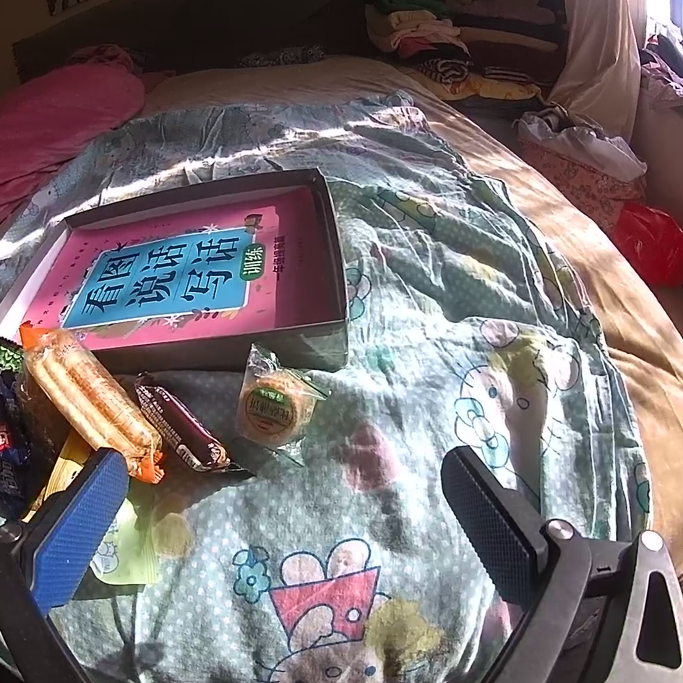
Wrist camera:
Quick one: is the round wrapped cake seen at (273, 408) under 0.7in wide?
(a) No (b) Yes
a
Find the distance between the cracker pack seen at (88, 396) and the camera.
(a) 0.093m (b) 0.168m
b
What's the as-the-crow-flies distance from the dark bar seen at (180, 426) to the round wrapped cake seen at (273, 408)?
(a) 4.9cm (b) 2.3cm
a
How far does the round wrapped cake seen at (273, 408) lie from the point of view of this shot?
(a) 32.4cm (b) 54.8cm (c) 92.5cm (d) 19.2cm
d
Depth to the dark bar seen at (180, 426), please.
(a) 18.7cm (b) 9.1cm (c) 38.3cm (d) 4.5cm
a
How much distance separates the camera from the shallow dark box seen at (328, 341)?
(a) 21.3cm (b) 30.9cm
a
